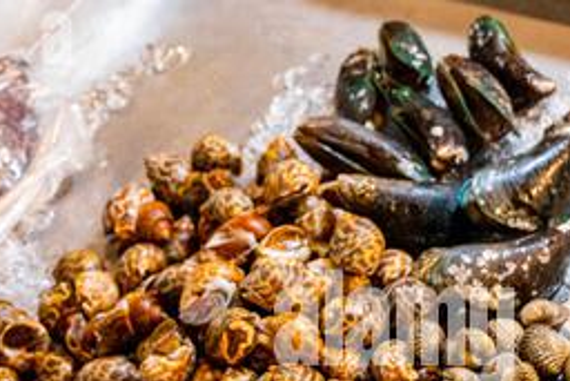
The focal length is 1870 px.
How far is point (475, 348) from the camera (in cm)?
92.8
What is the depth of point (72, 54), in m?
1.19
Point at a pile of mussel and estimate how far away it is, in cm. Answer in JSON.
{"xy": [455, 159], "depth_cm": 102.9}
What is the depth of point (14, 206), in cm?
110.3
